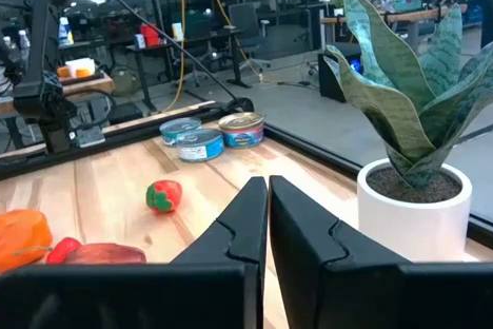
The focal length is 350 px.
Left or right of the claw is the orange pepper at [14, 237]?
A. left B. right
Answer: A. left
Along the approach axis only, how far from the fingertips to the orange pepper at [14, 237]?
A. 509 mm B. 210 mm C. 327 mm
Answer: B. 210 mm
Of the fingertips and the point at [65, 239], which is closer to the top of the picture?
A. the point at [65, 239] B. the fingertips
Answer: B. the fingertips
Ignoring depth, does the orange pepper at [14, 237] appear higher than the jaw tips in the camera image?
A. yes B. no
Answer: B. no
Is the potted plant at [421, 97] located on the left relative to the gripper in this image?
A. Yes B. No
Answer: B. No
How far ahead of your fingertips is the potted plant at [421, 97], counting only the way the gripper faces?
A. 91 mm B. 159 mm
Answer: B. 159 mm
